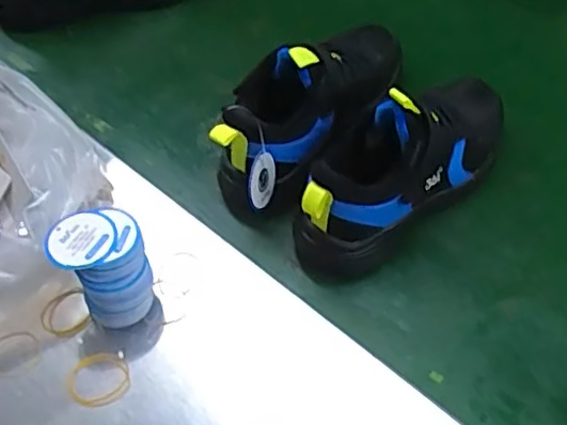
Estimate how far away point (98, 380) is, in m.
0.476
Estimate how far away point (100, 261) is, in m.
0.460
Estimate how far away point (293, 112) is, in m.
0.542
